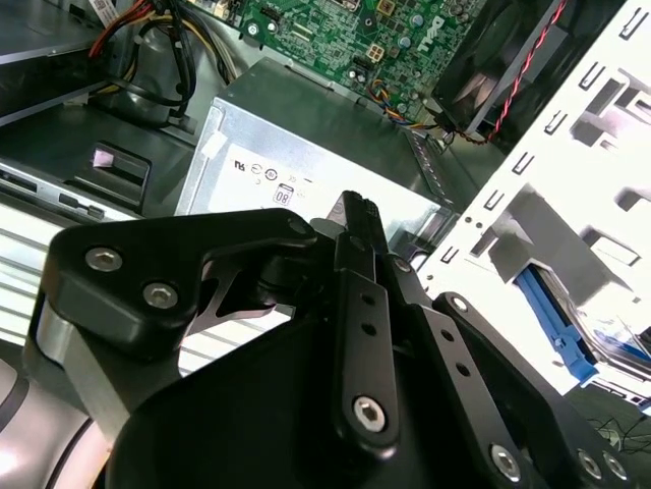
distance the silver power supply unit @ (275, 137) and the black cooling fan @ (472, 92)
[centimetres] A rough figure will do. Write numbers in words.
Eleven centimetres
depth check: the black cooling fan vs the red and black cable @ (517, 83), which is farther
The black cooling fan
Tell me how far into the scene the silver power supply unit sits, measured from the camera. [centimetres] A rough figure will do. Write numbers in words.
Twenty centimetres
